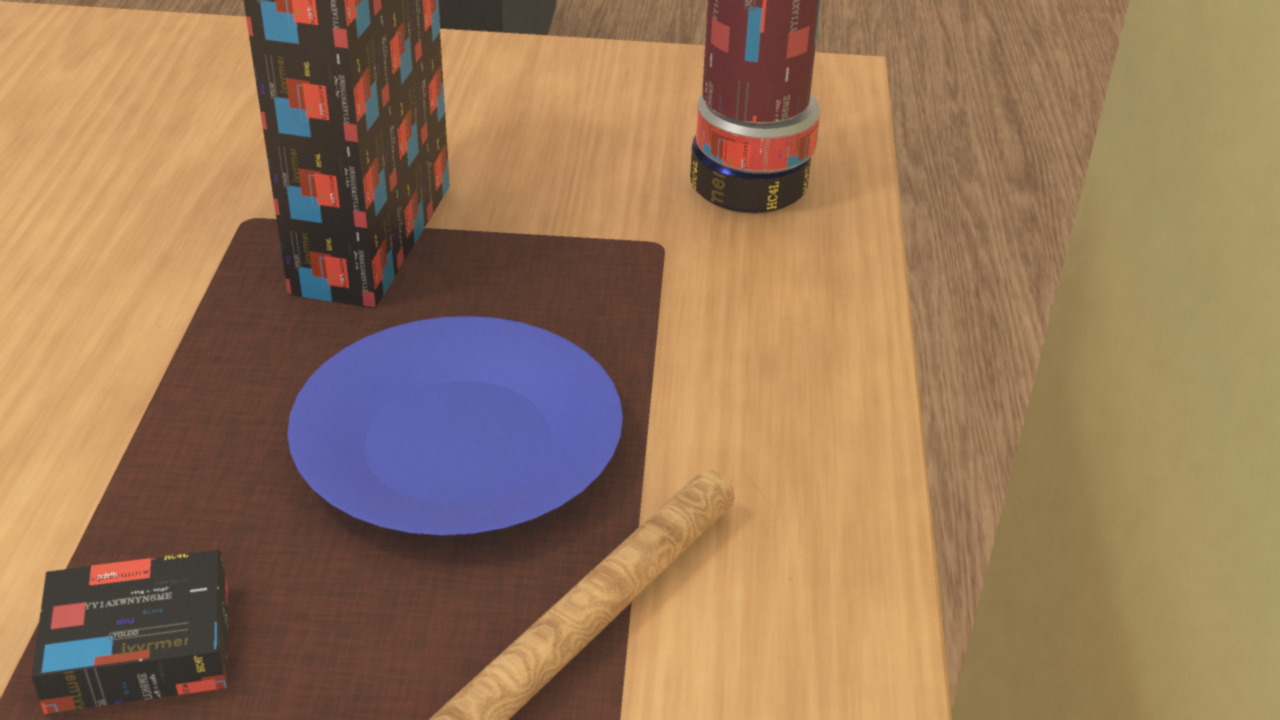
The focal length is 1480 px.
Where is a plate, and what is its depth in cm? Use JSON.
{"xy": [455, 425], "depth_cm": 85.0}
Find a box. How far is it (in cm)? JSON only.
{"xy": [131, 631], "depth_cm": 69.4}
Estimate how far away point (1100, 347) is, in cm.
120.8
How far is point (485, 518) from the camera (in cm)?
77.6
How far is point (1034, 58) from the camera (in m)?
3.304
